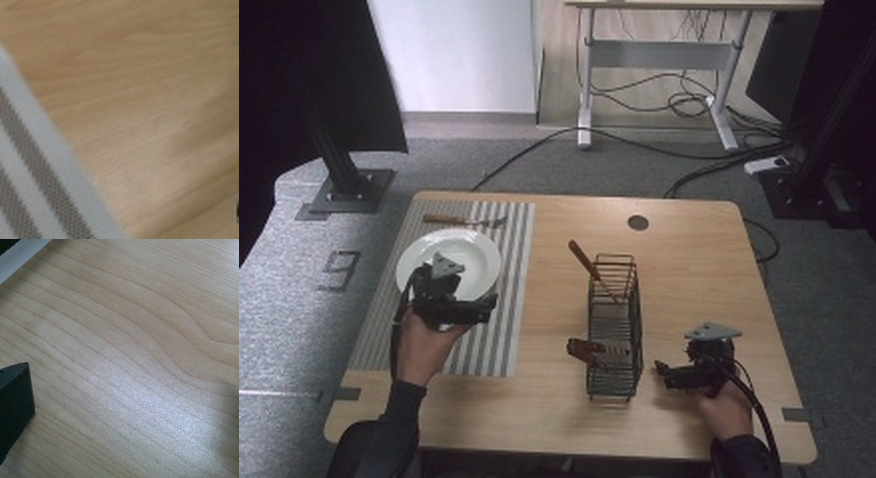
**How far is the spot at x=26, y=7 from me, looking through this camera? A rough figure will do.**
I'd estimate 31 centimeters.

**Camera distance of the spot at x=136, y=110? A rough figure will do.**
It's 28 centimeters away.

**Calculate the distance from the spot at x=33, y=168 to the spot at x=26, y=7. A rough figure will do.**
The distance is about 12 centimeters.

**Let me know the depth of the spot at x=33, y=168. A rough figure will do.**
Looks like 24 centimeters.

